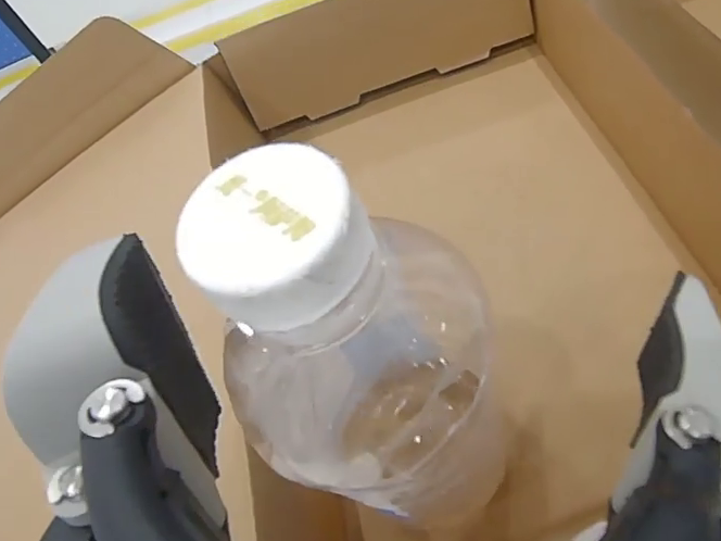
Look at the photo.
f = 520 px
Operator: depth from camera for the white cap
Measure in cm.
Robot: approximately 8 centimetres
Operator: Set the gripper width for the white cap: how wide is it (cm)?
Robot: approximately 3 centimetres
